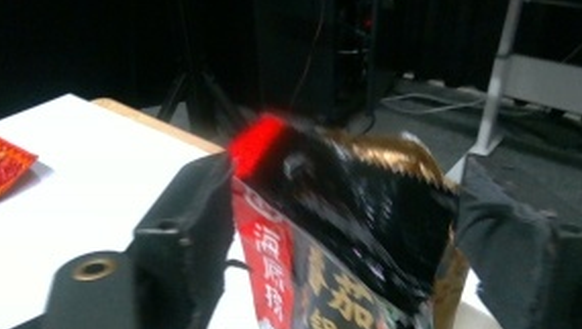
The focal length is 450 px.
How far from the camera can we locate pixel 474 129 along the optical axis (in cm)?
185.2

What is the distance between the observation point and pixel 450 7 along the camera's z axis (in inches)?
78.26

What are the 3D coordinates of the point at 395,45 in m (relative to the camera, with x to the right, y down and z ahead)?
(0.466, -0.529, 1.976)

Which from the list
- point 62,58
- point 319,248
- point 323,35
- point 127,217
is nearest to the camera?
point 319,248

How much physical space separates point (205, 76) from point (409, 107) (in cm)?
94.1

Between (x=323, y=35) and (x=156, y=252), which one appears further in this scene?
(x=323, y=35)

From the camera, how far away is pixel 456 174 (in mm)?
1564

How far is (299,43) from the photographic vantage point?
1599mm

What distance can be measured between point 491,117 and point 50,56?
4.847 feet

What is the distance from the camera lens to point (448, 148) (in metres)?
1.750

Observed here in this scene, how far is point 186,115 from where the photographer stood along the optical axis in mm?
1842

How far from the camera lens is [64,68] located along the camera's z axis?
4.471 ft

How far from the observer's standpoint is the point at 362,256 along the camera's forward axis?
0.122 meters

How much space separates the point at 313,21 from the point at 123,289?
1.593 metres

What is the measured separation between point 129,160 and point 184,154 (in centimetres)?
6.9

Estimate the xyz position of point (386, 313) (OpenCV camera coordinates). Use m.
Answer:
(0.027, 0.042, 0.125)

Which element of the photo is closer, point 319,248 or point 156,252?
point 156,252

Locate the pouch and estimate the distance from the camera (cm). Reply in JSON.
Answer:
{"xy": [350, 260], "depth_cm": 13.2}
